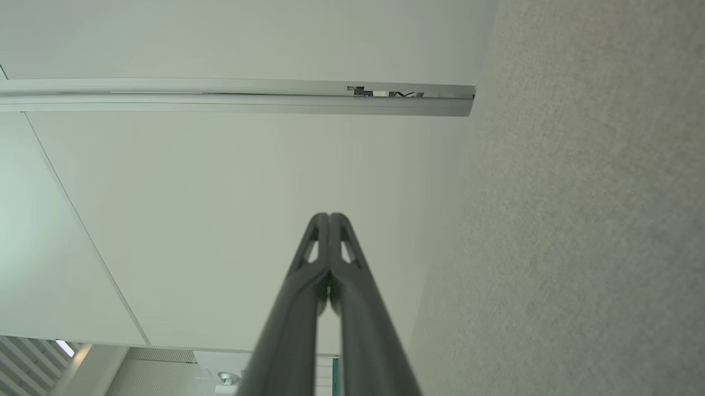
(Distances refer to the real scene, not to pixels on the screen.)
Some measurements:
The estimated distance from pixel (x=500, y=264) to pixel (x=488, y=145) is 115 mm.
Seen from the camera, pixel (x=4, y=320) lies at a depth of 1047 mm.
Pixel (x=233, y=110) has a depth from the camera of 679 mm.
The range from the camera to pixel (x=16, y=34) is 575 mm.
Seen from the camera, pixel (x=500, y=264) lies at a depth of 283 mm.
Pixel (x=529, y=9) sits 254 mm from the camera.
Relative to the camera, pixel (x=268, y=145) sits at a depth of 726 mm.
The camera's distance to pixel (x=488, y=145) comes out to 317 mm.
